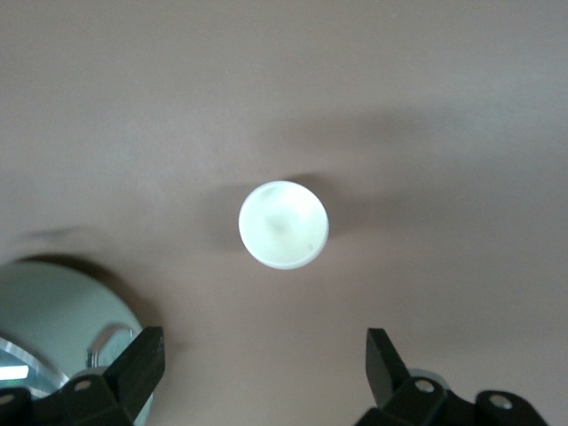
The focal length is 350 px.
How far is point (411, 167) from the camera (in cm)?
37.0
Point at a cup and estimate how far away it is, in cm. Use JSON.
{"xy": [284, 223], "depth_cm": 29.9}
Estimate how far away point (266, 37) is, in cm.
34.5
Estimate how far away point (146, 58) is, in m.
0.348
